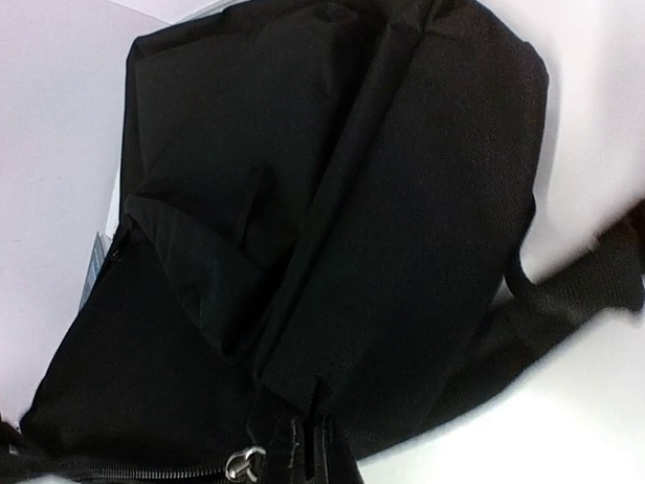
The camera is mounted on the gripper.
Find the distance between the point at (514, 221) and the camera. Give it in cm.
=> 14.6
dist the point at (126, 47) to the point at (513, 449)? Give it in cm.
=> 78.0
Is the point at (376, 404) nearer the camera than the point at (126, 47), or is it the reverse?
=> point at (376, 404)
